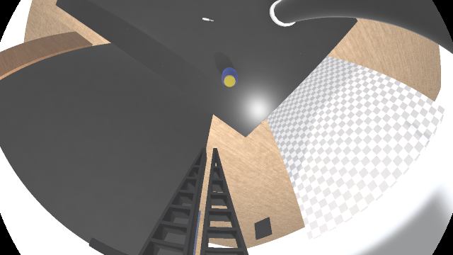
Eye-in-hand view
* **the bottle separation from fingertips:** 30.0 cm.
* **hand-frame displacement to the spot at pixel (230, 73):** Right by 2.0 cm / up by 1.1 cm / forward by 32.1 cm.
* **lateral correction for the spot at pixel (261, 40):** Right.
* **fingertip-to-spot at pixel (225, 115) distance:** 43.3 cm.
